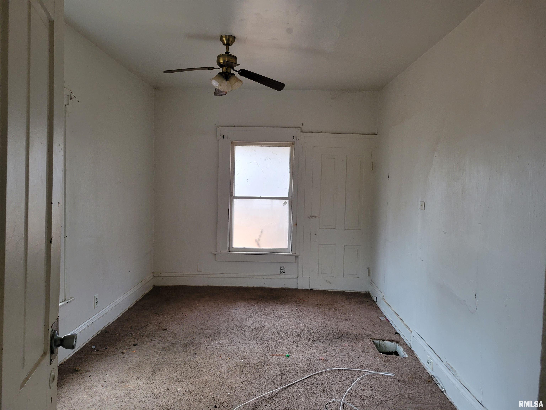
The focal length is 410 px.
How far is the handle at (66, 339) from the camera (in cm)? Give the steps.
Opposite edges: (58, 317), (50, 364)
Physical span ≈ 15.4 cm
Apparent span = sqrt((58 - 50)^2 + (364 - 317)^2) = 48 px
Depth = focal length * physical span / apparent span = 410 * 15.4 / 48 = 131.5 cm
